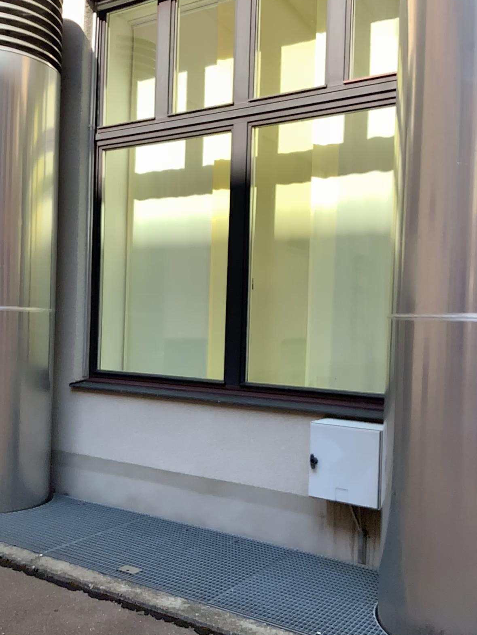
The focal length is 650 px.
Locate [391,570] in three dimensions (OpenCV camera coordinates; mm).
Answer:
(626, 1034, 2615)

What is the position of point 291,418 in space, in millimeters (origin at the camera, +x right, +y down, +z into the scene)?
(312, 595, 3786)

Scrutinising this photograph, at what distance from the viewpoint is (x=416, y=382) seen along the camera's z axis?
255cm

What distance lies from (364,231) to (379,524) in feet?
5.94

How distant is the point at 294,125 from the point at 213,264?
1.13 m

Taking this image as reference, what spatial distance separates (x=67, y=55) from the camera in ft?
15.4

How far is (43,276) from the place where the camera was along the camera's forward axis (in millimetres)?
4419

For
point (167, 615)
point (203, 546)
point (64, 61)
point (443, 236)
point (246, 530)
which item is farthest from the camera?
point (64, 61)

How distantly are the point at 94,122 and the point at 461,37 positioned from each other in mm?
3120

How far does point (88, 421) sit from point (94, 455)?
0.24 metres

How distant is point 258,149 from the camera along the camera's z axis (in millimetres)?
4602

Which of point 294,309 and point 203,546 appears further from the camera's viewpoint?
point 294,309

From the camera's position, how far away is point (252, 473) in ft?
12.8

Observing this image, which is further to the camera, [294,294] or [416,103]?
[294,294]

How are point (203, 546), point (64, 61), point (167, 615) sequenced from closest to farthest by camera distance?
point (167, 615), point (203, 546), point (64, 61)

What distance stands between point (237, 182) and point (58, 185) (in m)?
1.32

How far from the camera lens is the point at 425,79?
2549 millimetres

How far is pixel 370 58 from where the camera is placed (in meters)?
4.19

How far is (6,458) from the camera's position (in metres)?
4.26

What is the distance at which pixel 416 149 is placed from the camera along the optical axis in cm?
258

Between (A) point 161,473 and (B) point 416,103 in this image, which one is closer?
(B) point 416,103

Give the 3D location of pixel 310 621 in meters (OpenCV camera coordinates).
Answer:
(0.30, 1.29, 2.71)

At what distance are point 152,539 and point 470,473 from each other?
200 centimetres
